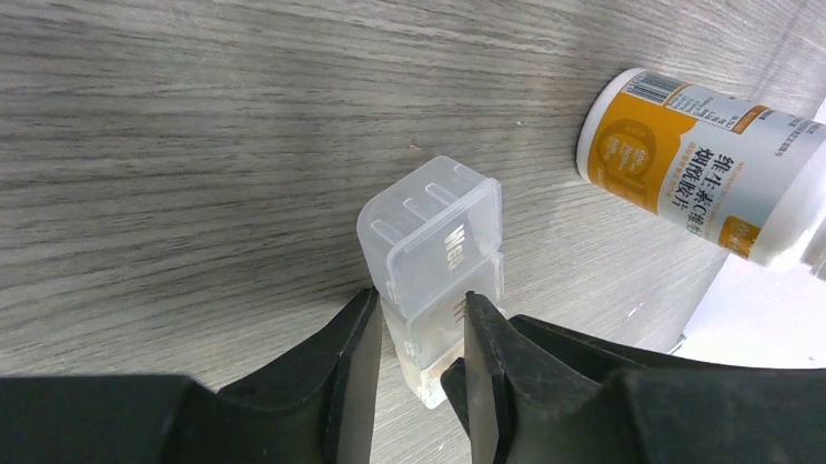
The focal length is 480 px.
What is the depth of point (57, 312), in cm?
9.1
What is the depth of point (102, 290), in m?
0.094
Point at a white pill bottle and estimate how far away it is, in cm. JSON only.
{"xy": [724, 185], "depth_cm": 15.5}
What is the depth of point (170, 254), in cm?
10.1
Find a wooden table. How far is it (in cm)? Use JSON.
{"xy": [158, 140], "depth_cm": 8.8}
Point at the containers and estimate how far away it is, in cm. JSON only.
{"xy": [434, 252], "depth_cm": 12.5}
